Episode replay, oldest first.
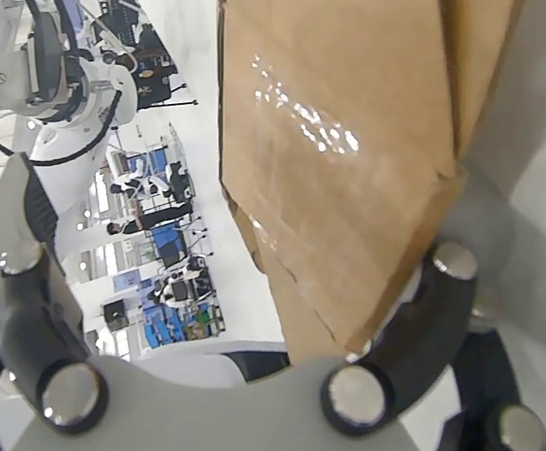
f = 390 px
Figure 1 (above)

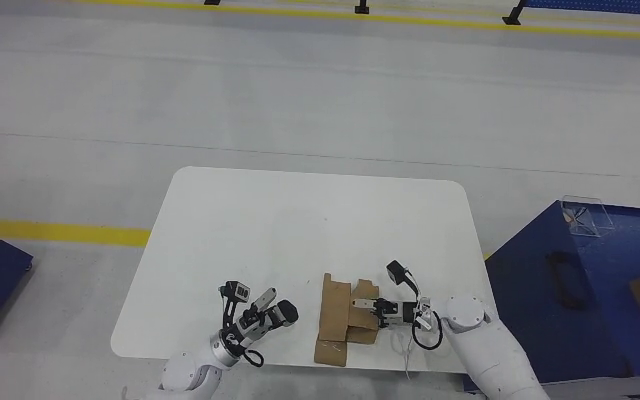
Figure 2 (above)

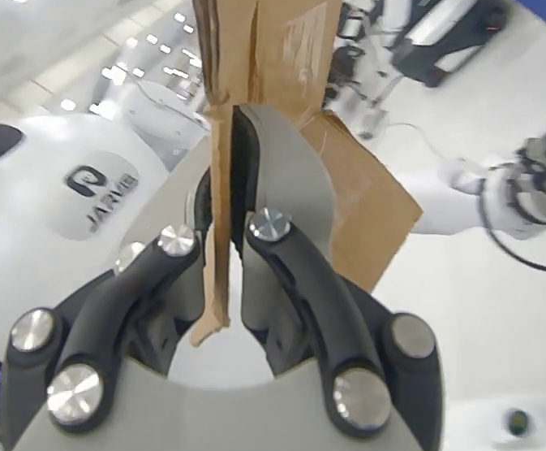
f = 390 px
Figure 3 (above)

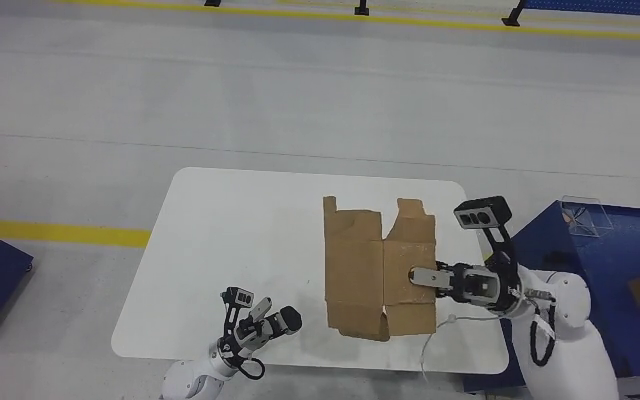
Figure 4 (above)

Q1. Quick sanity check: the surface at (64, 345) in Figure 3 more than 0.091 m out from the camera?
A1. No.

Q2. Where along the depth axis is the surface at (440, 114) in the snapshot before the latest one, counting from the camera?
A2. Looks like 2.400 m.

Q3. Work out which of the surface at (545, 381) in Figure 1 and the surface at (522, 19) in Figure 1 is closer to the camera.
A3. The surface at (522, 19) in Figure 1, it seems.

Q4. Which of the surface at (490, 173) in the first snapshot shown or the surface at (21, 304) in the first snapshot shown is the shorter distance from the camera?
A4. The closer one is the surface at (21, 304) in the first snapshot shown.

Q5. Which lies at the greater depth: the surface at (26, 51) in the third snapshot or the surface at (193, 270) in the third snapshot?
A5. The surface at (26, 51) in the third snapshot is further.

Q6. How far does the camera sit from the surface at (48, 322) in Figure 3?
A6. Looks like 0.073 m.

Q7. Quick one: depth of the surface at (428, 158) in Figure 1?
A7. The surface at (428, 158) in Figure 1 sits about 0.076 m away.

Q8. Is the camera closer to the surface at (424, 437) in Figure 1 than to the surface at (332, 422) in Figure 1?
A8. No.

